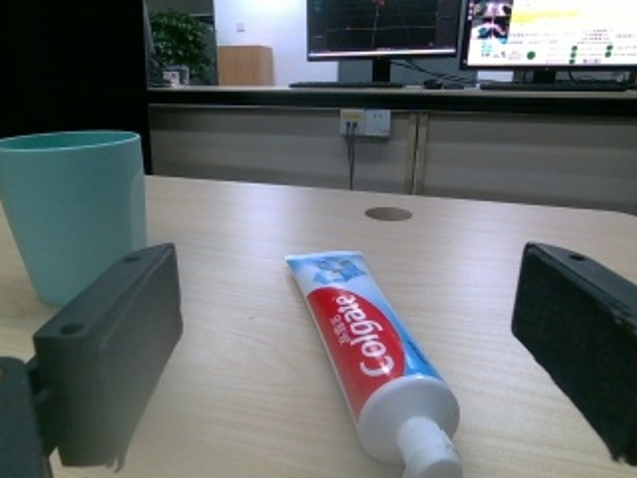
Looking through the camera, the tube at 369,349 is about 17.4 centimeters away.
Looking through the camera, point 46,391 is about 6.1 centimeters away.
A string stretched from the tube at 369,349 to point 558,64 would measure 163.5 centimeters.
Point 562,323 appears at a camera distance of 8.4 centimeters.
Point 572,277 lies at roughly 8.1 centimeters from the camera.
The camera is separated from point 464,144 by 140.1 centimeters.
